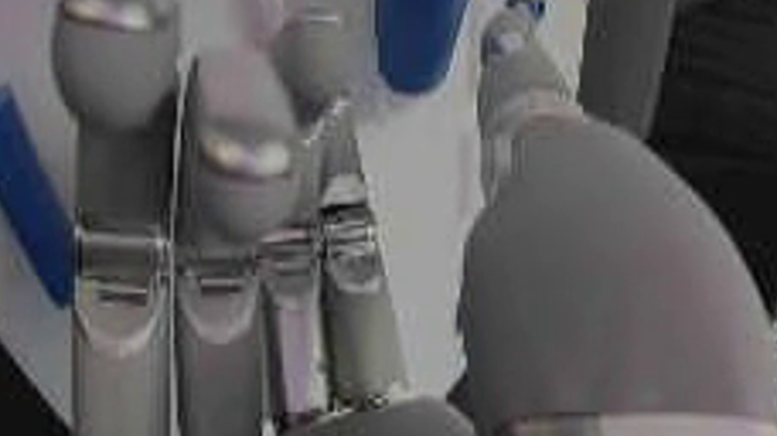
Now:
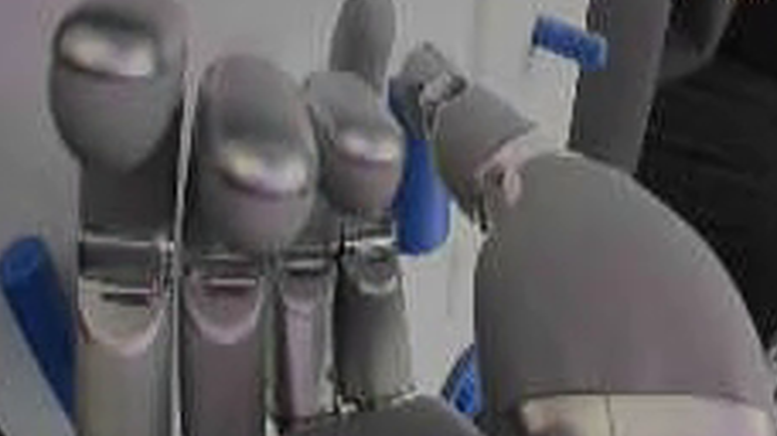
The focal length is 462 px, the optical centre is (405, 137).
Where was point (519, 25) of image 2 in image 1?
out of view
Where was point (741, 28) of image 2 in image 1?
out of view
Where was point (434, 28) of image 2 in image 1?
out of view
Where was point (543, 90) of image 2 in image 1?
out of view
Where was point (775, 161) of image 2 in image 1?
out of view
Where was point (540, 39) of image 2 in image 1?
out of view
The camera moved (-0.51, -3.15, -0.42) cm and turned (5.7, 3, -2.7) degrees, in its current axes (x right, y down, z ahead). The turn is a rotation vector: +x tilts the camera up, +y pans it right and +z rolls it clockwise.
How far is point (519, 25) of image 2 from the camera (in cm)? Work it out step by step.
Same point in image 1: out of view, so can't triangulate
Estimated depth ~ 25.2 cm
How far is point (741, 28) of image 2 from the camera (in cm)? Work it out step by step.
Same point in image 1: out of view, so can't triangulate
Estimated depth ~ 286.9 cm
